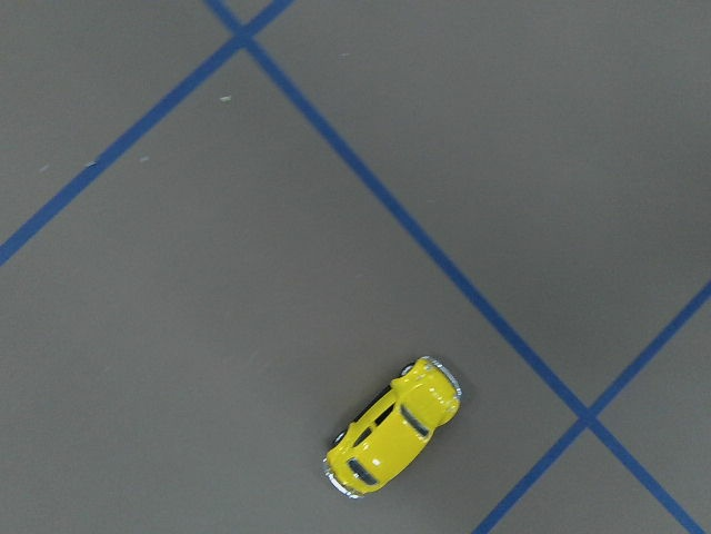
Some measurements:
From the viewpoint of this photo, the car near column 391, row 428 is 36.2 centimetres away.
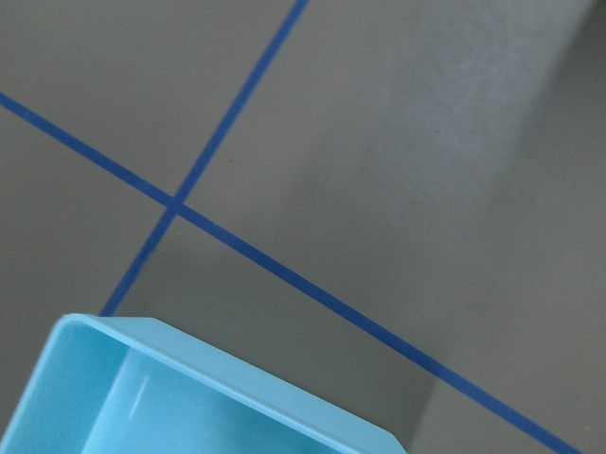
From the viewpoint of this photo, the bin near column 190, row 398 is 34.4 centimetres away.
